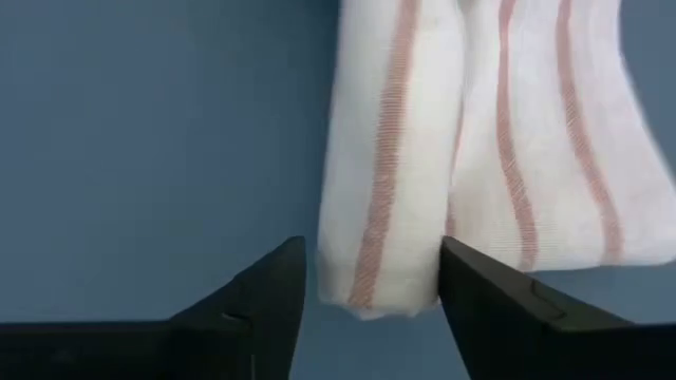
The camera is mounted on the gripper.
### Which direction, left or right, aligns the end effector with the cloth at (491,152)?
right

### wrist view, how much up or down to line the jaws with the cloth at (491,152)?
up: 0.8 inches

### Guess how far the cloth at (491,152) is from the lens.
5.6 inches

